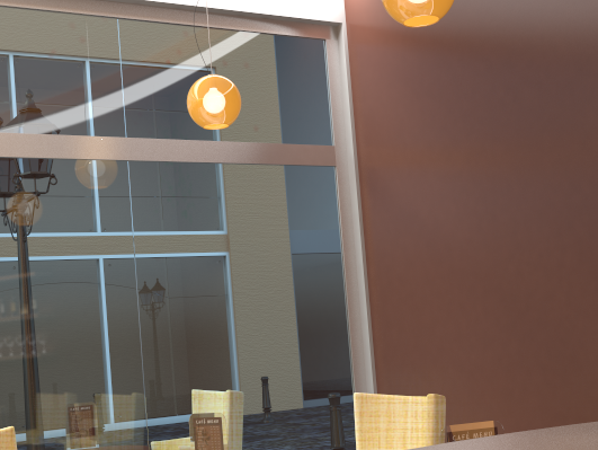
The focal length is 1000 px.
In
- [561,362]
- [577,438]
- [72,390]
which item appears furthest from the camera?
[72,390]

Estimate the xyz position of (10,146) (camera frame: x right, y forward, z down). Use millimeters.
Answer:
(-1678, 5828, -456)

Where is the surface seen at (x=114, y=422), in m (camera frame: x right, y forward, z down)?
(-1.11, 5.91, 1.18)

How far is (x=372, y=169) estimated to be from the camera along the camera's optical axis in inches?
270

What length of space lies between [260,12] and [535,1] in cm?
199

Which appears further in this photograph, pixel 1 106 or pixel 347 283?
pixel 347 283

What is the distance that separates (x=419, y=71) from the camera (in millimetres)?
6422

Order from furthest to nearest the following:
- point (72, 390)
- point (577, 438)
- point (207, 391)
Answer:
point (207, 391) → point (72, 390) → point (577, 438)

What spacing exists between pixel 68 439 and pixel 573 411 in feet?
9.39

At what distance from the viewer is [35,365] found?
572 centimetres

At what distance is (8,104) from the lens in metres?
5.87

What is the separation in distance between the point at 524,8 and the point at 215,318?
263 cm

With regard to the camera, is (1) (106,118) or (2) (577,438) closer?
(2) (577,438)

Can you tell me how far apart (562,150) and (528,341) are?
3.51 feet

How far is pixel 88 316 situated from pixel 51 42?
1660mm

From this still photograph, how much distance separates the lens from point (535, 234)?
5.52 meters

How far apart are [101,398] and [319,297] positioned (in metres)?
1.68

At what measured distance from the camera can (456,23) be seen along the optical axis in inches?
241

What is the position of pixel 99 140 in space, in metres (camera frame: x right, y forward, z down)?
(-1.22, 6.12, -0.51)

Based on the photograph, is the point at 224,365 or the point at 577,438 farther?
the point at 224,365

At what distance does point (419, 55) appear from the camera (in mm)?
6423

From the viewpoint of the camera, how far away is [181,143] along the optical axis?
6409 millimetres

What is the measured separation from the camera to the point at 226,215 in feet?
21.4
